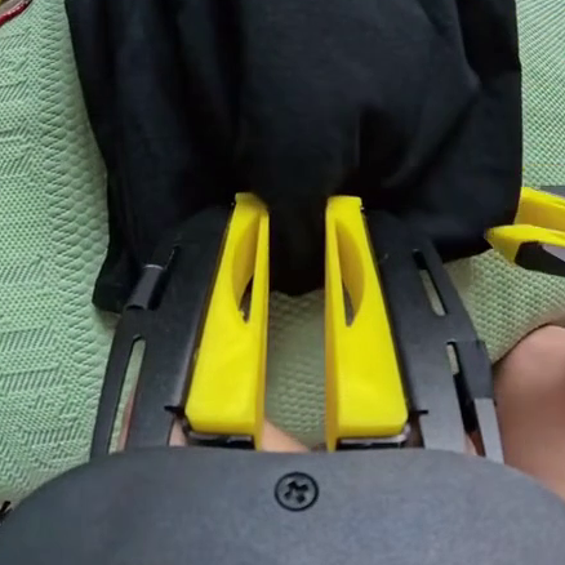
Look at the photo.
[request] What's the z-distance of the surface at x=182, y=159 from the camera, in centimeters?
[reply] 14.5 centimeters
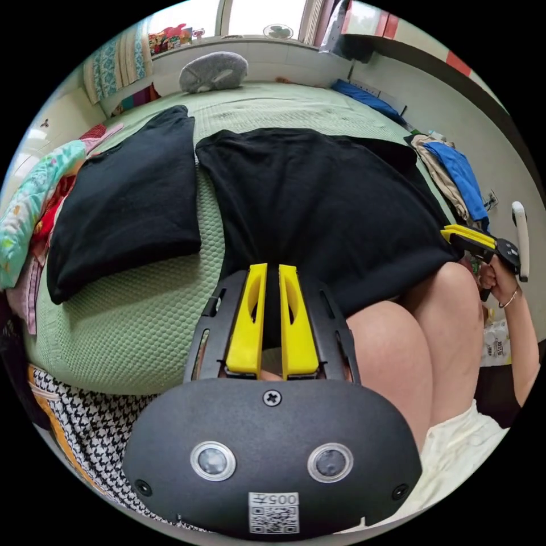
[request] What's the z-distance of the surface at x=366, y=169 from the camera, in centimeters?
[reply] 22.8 centimeters
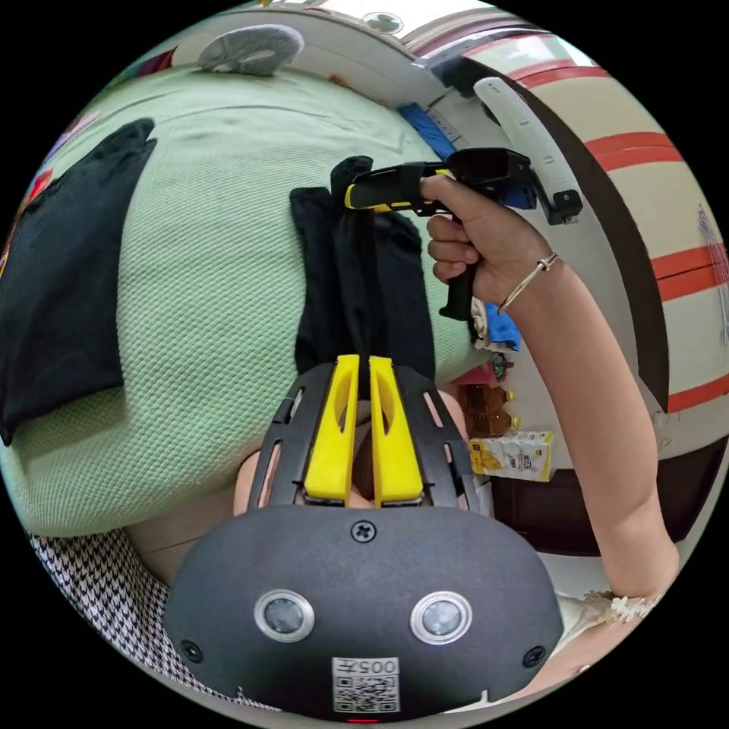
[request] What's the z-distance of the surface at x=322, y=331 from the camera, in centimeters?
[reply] 24.1 centimeters
